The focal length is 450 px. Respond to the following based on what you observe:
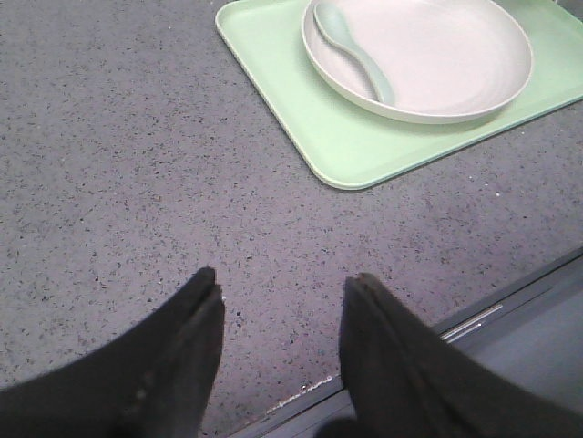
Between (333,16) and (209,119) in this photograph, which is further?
(333,16)

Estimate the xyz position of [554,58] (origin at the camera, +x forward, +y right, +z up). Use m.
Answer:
(0.470, 0.273, 0.146)

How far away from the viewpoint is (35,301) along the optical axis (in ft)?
0.962

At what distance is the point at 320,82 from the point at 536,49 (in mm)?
241

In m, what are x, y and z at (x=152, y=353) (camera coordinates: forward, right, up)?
(0.075, -0.023, -0.026)

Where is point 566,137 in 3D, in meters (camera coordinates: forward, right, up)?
(0.407, 0.248, 0.055)

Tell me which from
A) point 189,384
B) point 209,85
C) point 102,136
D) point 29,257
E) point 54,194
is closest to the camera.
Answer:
point 189,384

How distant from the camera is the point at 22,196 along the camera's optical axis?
0.339 m

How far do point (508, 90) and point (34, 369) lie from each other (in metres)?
0.431

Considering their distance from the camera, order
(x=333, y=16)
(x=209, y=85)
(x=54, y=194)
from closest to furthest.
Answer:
(x=54, y=194)
(x=209, y=85)
(x=333, y=16)

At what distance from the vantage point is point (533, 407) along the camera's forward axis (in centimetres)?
6.5

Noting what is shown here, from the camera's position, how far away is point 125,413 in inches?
2.38

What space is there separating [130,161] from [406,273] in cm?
23.3

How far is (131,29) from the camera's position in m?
0.463

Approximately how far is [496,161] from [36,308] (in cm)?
36.8

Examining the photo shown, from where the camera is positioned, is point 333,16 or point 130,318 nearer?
point 130,318

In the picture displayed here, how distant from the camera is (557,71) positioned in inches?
18.02

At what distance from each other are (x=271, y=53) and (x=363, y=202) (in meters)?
0.193

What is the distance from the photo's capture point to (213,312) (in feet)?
0.333

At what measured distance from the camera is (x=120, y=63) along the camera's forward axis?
431mm

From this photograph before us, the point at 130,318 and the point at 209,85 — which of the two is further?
the point at 209,85

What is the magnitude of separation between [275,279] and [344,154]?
5.03 inches

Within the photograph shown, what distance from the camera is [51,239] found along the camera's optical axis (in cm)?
31.9
